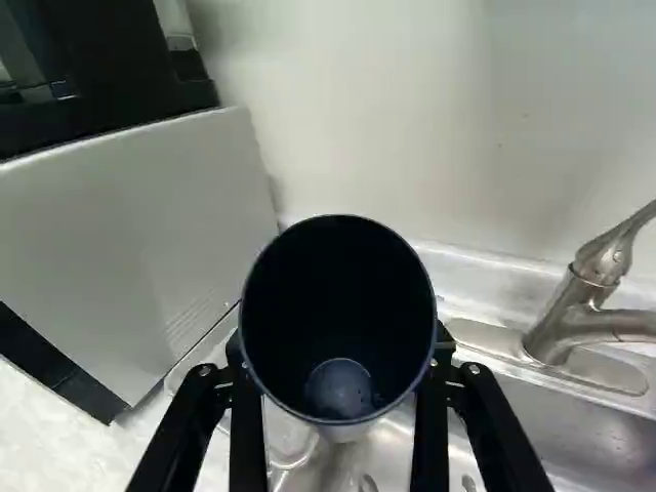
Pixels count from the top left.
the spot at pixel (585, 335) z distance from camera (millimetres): 262
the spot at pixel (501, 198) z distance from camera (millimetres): 363
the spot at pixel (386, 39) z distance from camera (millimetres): 313
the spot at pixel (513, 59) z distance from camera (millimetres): 276
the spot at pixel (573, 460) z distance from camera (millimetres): 358
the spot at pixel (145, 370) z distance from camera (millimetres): 314
